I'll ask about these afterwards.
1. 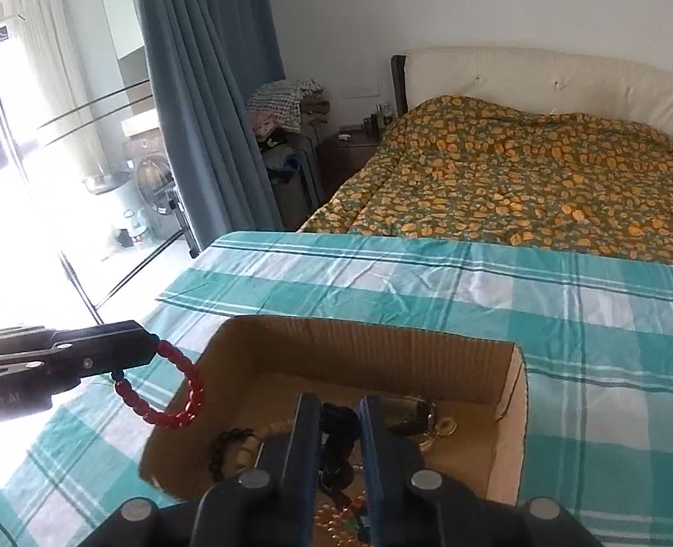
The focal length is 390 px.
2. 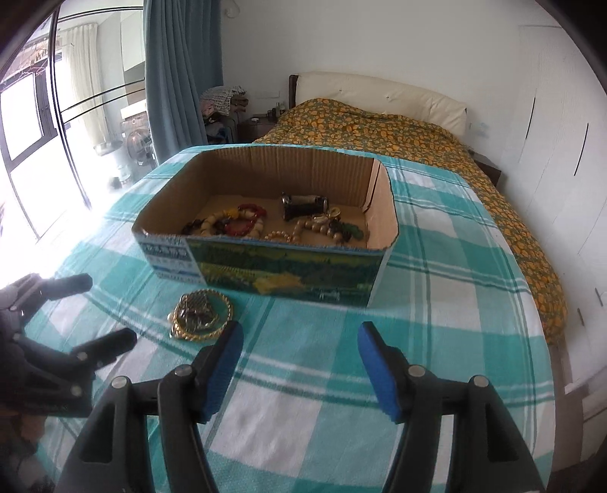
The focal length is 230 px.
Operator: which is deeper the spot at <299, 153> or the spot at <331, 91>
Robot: Depth comparison of the spot at <299, 153> and the spot at <331, 91>: the farther is the spot at <331, 91>.
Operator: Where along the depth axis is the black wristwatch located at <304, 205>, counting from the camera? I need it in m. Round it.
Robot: The black wristwatch located at <304, 205> is at a depth of 0.3m.
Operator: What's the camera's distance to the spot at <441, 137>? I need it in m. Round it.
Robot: The estimated depth of the spot at <441, 137> from the camera is 1.5m.
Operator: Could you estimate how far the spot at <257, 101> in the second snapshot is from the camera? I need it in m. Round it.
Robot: The distance from the camera to the spot at <257, 101> in the second snapshot is 2.0m.
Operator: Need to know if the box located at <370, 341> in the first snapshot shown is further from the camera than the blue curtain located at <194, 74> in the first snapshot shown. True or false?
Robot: False
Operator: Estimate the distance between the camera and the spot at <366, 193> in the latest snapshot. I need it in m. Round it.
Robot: The spot at <366, 193> in the latest snapshot sits 0.3m from the camera.
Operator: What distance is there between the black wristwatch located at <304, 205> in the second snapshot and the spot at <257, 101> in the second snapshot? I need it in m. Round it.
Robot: The direct distance between the black wristwatch located at <304, 205> in the second snapshot and the spot at <257, 101> in the second snapshot works out to 2.4m.
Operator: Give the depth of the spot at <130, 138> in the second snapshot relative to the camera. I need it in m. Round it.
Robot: The distance from the camera to the spot at <130, 138> in the second snapshot is 1.7m.
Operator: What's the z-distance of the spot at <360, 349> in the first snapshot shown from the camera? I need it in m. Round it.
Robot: Seen from the camera, the spot at <360, 349> in the first snapshot shown lies at a depth of 0.4m.
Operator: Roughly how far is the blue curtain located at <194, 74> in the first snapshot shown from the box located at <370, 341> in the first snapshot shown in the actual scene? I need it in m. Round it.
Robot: From the blue curtain located at <194, 74> in the first snapshot shown to the box located at <370, 341> in the first snapshot shown it is 1.7m.
